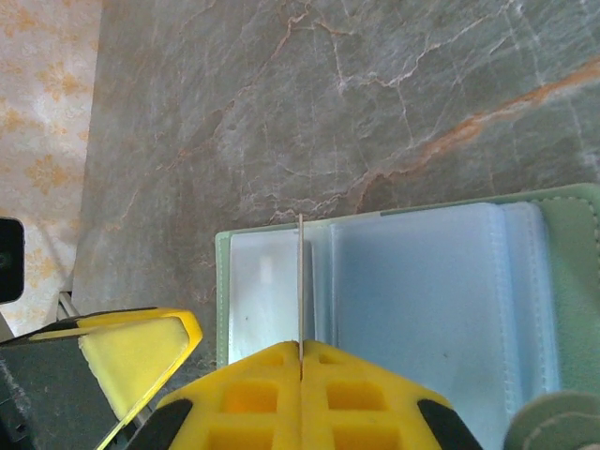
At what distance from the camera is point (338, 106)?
0.144 m

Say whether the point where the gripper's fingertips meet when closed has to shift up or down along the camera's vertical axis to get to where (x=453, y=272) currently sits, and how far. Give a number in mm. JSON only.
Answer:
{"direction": "up", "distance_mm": 22}

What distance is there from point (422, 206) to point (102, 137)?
44.1 cm

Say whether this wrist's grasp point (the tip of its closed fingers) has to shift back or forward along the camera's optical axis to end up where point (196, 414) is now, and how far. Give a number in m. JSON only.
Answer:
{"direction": "back", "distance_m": 0.034}

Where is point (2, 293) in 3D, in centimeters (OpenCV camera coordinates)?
(-14.4, 3.4, 17.4)

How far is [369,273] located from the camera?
11.2 centimetres

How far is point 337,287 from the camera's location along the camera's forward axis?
12.2 cm

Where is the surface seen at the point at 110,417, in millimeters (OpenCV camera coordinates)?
(-74, 74, 138)

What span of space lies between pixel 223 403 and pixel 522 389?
65 millimetres

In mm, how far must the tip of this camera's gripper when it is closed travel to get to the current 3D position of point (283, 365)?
17

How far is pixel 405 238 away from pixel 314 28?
10.8 centimetres

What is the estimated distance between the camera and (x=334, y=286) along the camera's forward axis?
123 mm

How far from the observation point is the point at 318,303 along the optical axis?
126 mm

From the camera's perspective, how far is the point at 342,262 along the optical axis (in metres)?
0.121

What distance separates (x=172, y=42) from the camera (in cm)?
28.7

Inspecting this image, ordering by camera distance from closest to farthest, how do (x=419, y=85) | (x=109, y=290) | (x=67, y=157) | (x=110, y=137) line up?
(x=419, y=85)
(x=109, y=290)
(x=110, y=137)
(x=67, y=157)

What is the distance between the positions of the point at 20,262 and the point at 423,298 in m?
0.195

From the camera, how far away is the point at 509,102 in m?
0.097

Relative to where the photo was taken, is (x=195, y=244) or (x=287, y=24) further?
(x=195, y=244)

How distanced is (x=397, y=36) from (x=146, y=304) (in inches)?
10.20

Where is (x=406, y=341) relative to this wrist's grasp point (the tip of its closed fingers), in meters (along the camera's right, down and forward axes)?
(0.028, -0.002, 0.008)

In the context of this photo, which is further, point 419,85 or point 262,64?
point 262,64

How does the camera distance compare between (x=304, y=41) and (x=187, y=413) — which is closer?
(x=187, y=413)

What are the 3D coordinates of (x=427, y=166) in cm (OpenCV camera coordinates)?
(3.8, -1.7, 11.4)

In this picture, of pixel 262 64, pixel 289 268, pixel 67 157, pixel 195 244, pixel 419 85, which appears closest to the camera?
pixel 419 85

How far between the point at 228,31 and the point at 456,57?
0.515ft

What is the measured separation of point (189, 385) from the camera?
0.069 m
